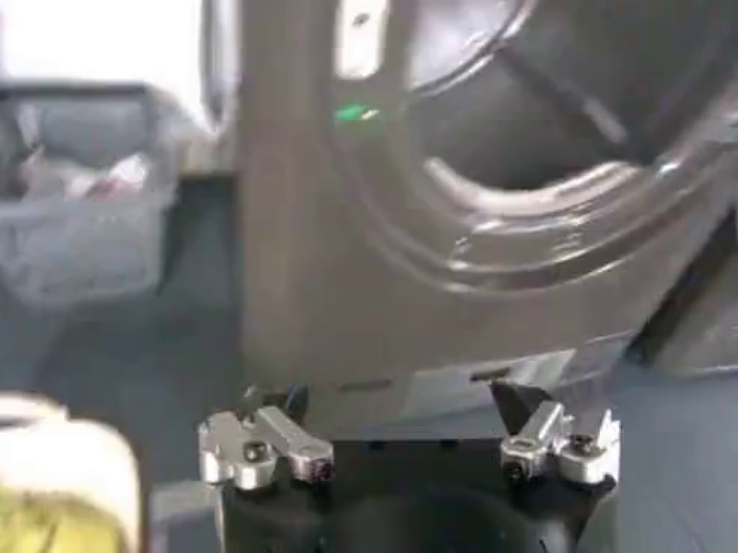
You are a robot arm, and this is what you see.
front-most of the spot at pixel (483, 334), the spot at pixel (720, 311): The spot at pixel (483, 334).
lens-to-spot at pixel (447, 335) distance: 25.6 inches.
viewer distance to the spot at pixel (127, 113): 40.8 inches.
